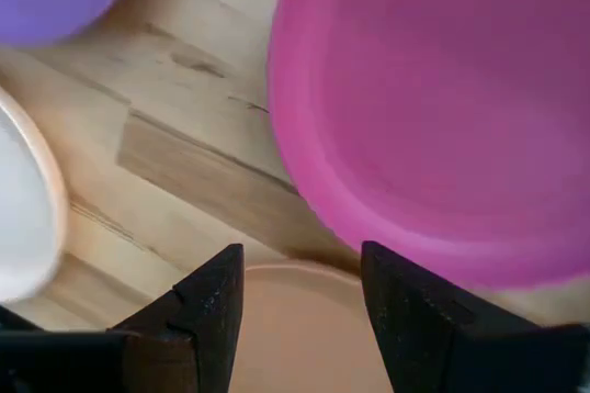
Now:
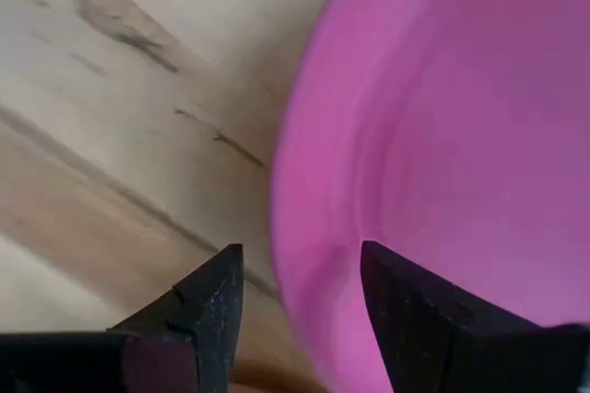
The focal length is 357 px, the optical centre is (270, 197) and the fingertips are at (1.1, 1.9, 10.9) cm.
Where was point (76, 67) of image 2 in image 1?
[178, 88]
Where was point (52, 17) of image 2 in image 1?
[163, 66]
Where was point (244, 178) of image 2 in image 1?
[268, 124]
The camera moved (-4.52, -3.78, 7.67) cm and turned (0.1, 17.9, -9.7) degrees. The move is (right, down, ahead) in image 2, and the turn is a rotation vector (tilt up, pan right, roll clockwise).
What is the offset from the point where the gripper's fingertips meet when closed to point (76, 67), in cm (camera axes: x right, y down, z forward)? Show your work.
Match in image 1: (178, 88)
Lens distortion: small, but the point shifts too little to triangulate reliably
Estimated depth ≈ 10.1 cm
Right of the camera = (x − centre x) × depth / focal length = (76 − 270) × 10.1 / 357 = -5.5 cm
Down from the camera = (y − centre y) × depth / focal length = (67 − 197) × 10.1 / 357 = -3.7 cm
From the fingertips = (right, down, depth) − fingertips = (-5.5, -3.7, 10.1) − (1.1, 1.9, 10.9) = (-6.6, -5.6, -0.8) cm
Between the fingers? no
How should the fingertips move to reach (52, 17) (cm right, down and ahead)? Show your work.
Match in image 1: (163, 66)
Lens distortion: small
With the camera's turn undone = (163, 66) rotated by (-0.1, -17.9, 9.7) degrees = (54, 18)
Shift in x = 54 − 52 = 2 px, too small to triangulate
Estimated depth ≈ 9.7 cm
Right of the camera ≈ -6.0 cm
Down from the camera ≈ -5.0 cm
From the fingertips = (right, down, depth) − fingertips = (-6.0, -5.0, 9.7) − (1.1, 1.9, 10.9) = (-7.1, -6.9, -1.2) cm
Between the fingers? no
